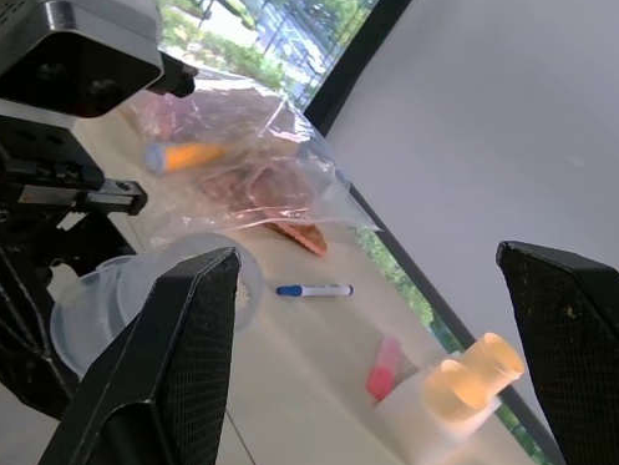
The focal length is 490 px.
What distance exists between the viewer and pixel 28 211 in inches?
6.01

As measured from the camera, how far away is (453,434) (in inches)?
18.11

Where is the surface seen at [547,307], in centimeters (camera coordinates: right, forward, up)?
(4.0, 8.2, -1.3)

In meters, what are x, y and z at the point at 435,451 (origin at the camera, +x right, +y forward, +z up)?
(0.120, 0.462, -0.210)

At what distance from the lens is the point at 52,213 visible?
0.163m

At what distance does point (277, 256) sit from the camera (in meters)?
0.611

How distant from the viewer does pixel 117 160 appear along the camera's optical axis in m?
0.569

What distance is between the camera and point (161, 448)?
61 mm

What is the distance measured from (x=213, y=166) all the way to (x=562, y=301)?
0.541 metres

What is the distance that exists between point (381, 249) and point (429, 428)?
0.407 m

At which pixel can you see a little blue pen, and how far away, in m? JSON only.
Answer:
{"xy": [315, 291], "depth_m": 0.584}

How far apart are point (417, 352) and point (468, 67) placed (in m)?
0.465

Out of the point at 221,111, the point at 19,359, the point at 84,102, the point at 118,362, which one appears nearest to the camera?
the point at 118,362

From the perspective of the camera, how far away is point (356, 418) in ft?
1.513

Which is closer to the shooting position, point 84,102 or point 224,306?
point 224,306

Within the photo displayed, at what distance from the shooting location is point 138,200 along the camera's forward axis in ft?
0.672

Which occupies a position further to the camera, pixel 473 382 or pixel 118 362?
pixel 473 382
